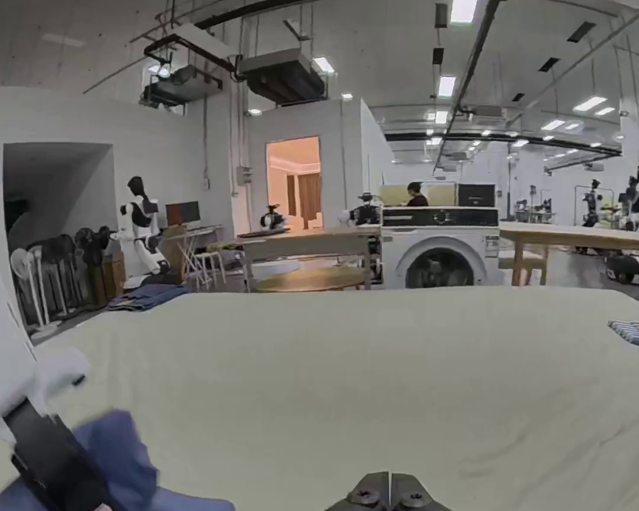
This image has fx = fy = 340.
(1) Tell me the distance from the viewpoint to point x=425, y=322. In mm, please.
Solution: 761
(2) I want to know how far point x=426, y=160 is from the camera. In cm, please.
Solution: 804.4
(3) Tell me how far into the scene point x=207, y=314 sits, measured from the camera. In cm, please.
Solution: 101.2
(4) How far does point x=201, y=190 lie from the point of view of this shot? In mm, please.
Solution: 6467
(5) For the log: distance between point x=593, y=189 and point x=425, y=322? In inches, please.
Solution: 257.3
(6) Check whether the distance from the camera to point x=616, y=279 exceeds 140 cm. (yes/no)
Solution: Yes.
